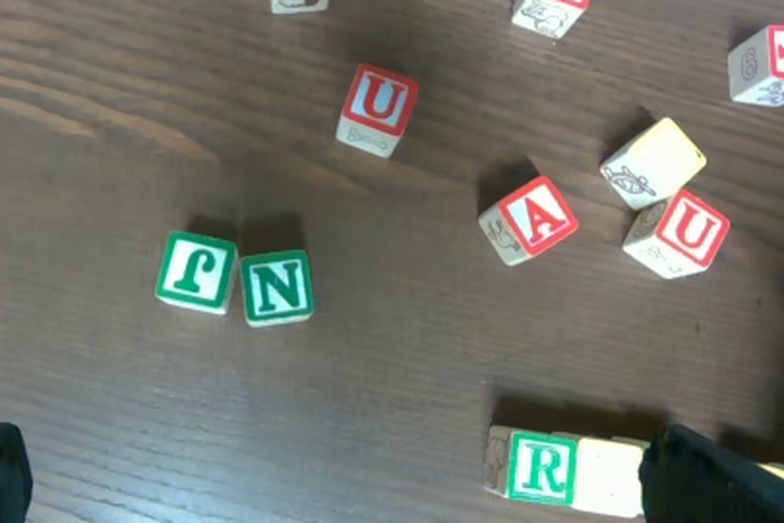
After a pan to centre the green-faced cube at (x=198, y=260) that goes twice as far as needed, on which side of centre does the green-faced cube at (x=198, y=260) end up, left or right?
=> right
If the camera had to face the green-faced cube at (x=198, y=260) squarely, which way would it rotate, right or left?
=> left
